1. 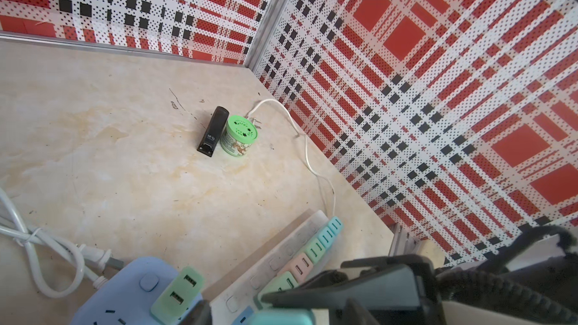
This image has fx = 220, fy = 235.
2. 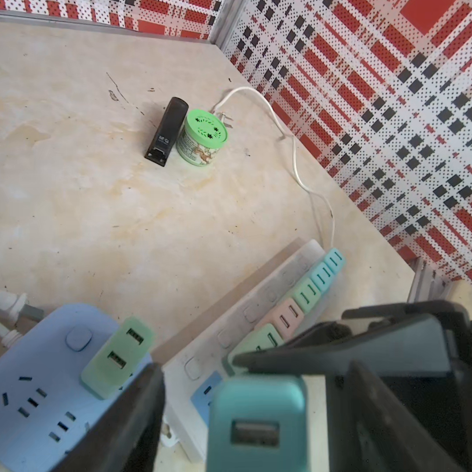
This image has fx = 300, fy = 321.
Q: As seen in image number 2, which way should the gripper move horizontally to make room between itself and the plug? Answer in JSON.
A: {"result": "right"}
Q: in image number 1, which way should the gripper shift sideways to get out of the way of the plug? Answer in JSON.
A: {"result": "right"}
